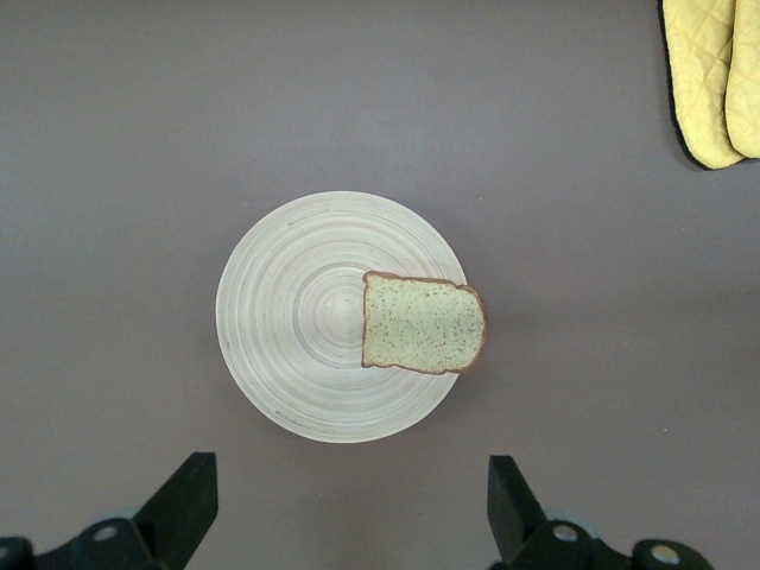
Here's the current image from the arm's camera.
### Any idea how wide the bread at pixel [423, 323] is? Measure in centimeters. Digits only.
14.0

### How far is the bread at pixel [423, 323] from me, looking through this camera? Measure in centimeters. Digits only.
52.8

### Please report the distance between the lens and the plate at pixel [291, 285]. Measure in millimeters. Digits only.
555

